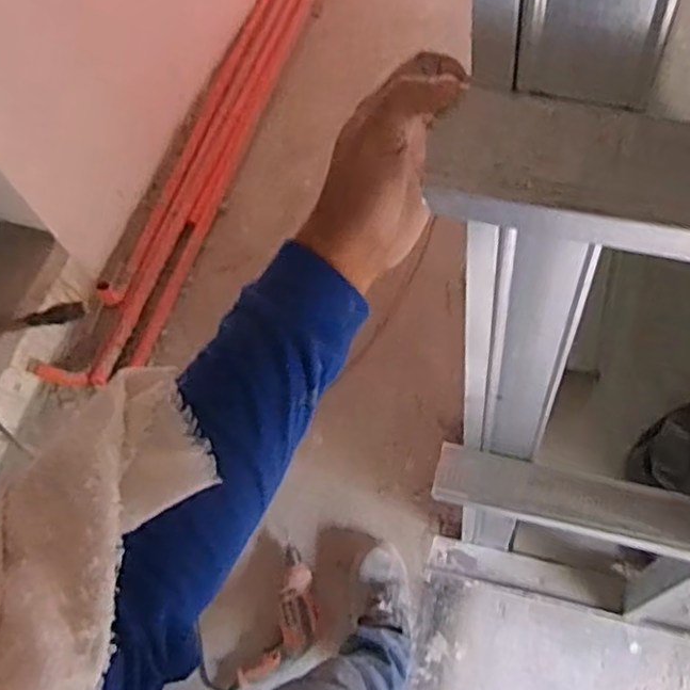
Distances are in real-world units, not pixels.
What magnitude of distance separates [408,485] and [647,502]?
713 mm

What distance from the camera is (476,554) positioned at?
139.9 centimetres

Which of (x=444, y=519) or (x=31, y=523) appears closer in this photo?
(x=31, y=523)

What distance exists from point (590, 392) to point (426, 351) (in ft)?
1.349

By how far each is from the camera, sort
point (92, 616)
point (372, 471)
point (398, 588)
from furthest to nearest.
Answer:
point (372, 471)
point (398, 588)
point (92, 616)

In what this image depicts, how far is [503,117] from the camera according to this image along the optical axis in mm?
378

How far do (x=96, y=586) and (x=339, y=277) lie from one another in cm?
21.0

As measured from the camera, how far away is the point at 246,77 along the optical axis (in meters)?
2.136

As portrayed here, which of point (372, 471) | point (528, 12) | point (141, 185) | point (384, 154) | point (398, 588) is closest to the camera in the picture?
point (528, 12)

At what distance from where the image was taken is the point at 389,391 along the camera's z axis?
1566 millimetres

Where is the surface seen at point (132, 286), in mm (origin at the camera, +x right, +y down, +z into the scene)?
(-539, -149, 1827)

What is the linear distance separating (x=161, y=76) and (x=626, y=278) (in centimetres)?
141.1

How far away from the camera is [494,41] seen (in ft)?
1.188

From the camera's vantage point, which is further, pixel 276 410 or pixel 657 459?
pixel 657 459

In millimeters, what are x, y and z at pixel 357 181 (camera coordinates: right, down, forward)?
(9, -95, 398)

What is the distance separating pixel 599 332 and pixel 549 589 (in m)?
0.598

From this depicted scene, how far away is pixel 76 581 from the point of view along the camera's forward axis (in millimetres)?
307

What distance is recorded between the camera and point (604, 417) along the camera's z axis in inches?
60.32

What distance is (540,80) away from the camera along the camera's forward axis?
37.4cm

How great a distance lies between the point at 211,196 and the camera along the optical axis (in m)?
1.953

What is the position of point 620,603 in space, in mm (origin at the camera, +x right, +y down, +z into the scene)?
(571, 537, 1317)

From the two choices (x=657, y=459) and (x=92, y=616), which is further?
(x=657, y=459)

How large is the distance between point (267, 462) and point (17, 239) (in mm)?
1516
